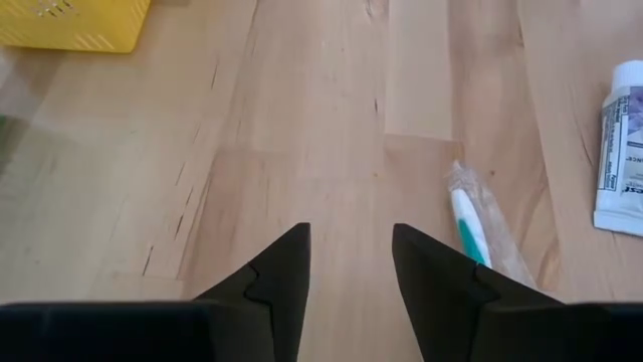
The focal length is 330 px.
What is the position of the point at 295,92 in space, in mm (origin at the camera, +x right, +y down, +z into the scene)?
(-17, -56, 197)

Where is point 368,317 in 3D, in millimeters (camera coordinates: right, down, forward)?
(20, 62, 151)

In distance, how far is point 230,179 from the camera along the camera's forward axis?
17.5cm

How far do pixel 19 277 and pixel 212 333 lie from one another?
0.584 ft

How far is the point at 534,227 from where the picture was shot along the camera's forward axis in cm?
16.9

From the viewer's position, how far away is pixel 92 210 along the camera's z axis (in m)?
0.166

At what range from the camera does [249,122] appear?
18.8cm

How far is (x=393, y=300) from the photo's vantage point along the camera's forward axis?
154mm

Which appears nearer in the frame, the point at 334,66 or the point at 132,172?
the point at 132,172

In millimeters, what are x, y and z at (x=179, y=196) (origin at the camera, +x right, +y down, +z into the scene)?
(-76, 7, 170)

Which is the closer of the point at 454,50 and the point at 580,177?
the point at 580,177

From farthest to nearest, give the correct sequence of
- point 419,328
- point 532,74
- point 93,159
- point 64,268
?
1. point 532,74
2. point 93,159
3. point 64,268
4. point 419,328

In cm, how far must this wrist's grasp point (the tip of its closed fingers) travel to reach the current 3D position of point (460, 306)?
4.9

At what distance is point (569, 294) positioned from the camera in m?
0.157

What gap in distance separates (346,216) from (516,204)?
0.092 meters

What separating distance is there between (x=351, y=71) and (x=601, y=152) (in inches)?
6.02

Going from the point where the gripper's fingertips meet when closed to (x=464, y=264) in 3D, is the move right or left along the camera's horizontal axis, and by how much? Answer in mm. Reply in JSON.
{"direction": "right", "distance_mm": 22}

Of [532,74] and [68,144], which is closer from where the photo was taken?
[68,144]

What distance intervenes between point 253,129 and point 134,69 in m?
0.088

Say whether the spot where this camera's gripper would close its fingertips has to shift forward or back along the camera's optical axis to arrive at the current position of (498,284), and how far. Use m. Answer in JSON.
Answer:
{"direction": "back", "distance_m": 0.045}

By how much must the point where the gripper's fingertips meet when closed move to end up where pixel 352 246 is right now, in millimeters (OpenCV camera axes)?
(4, 12, 53)

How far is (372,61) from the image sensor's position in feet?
0.680

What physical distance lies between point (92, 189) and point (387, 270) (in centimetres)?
15.9

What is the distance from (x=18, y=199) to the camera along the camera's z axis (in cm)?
16.7

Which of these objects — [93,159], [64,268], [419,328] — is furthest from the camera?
[93,159]

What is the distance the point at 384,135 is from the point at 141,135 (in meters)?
0.139

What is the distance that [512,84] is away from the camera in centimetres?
20.4
